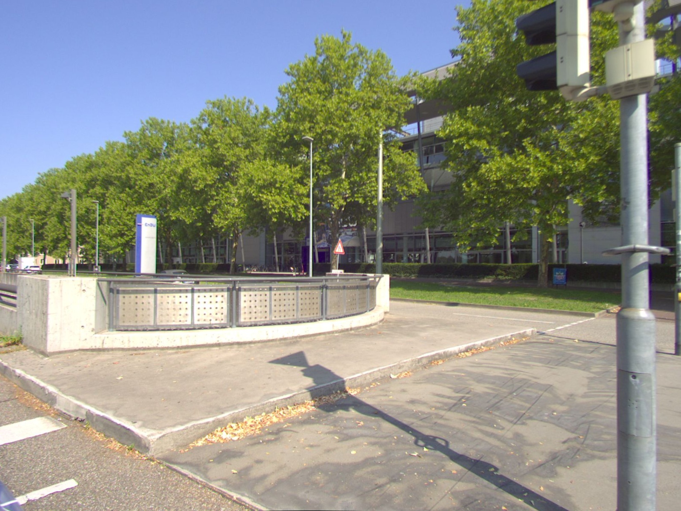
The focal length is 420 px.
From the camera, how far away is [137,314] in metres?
6.07

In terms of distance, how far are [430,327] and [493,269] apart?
2434cm

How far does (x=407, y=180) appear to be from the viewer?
32.4m

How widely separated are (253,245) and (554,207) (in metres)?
54.7

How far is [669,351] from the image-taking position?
25.6 ft

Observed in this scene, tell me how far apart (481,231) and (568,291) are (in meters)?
6.63

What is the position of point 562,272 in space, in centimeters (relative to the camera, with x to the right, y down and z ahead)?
(1212, 90, 2426)

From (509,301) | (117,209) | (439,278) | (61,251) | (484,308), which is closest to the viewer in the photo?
(484,308)

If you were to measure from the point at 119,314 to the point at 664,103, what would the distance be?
6372mm

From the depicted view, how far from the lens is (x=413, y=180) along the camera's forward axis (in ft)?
107

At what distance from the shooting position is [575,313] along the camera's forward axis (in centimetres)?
1479

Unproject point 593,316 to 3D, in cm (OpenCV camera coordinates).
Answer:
(821, 191, 1444)

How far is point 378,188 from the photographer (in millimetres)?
29969

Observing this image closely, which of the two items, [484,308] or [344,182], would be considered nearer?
[484,308]

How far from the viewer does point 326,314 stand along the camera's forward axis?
25.2 feet

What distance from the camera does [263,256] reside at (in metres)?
69.0

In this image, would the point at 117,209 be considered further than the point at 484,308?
Yes

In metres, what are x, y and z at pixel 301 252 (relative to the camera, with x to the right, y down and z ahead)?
(-5.59, -0.37, 60.52)

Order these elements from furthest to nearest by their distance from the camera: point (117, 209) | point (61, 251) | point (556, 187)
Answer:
point (61, 251) > point (117, 209) > point (556, 187)

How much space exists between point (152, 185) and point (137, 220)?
9.14 metres

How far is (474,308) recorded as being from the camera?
16406 millimetres

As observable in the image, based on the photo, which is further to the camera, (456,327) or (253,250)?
(253,250)

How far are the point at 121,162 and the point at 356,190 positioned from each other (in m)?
27.6
